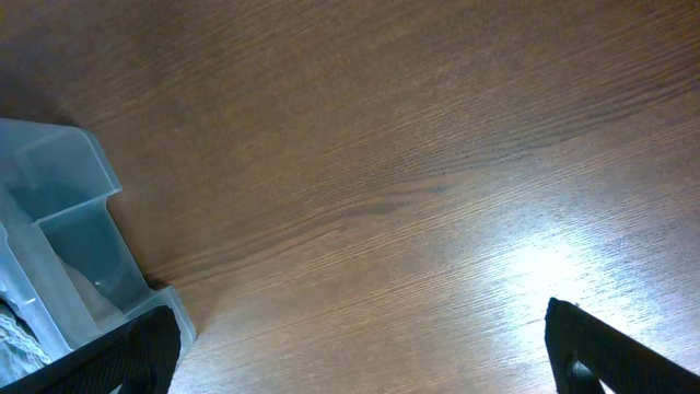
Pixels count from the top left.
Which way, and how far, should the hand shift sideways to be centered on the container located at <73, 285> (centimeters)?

left 18.8

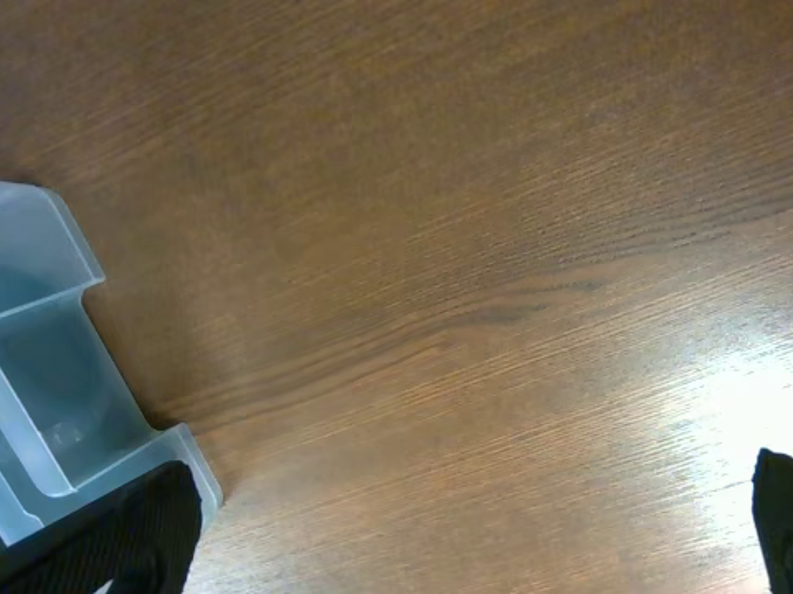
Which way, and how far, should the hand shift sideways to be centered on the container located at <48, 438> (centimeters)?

left 20.0

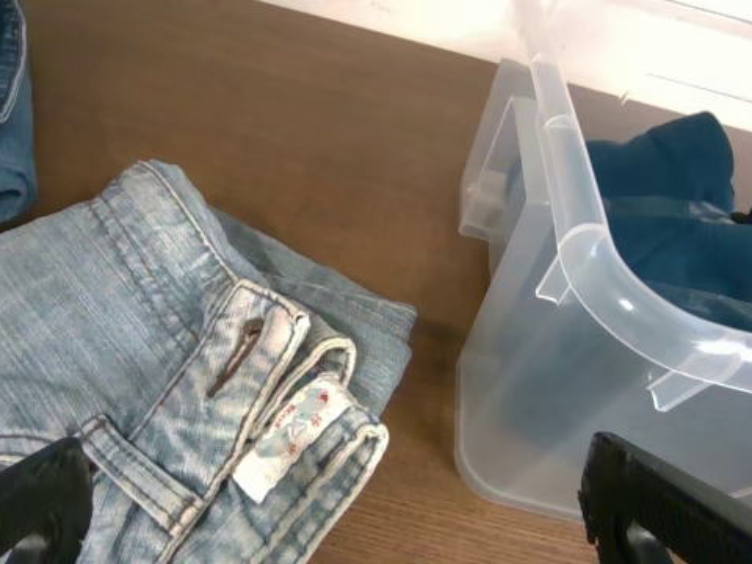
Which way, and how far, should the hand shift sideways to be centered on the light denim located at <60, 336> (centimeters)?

left 10.5

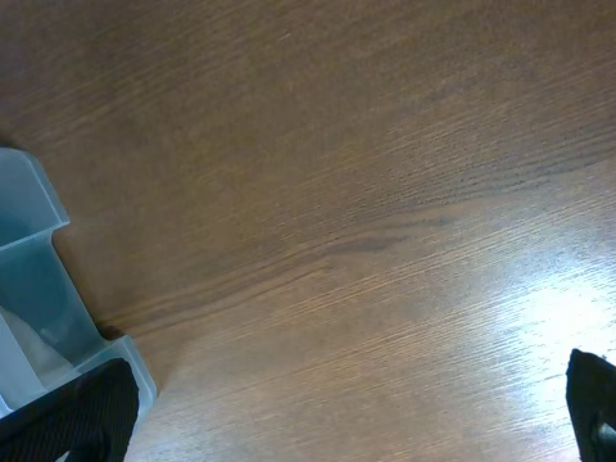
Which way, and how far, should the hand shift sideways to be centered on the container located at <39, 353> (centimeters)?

left 19.8

